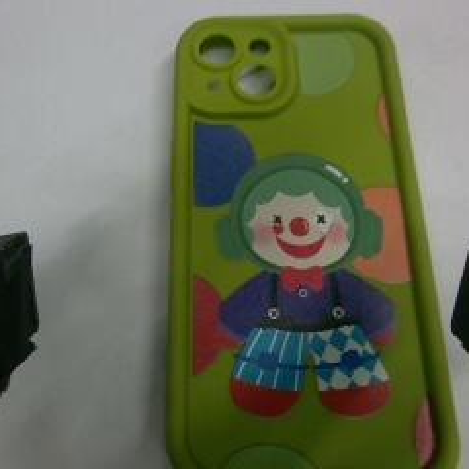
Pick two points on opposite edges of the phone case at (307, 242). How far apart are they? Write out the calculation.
True span ≈ 7.4 cm
Opposite edges: (172, 242), (425, 242)
Apparent span = 425 - 172 = 253 px
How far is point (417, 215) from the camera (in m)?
0.126
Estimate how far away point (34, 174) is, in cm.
14.8
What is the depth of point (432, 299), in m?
0.119
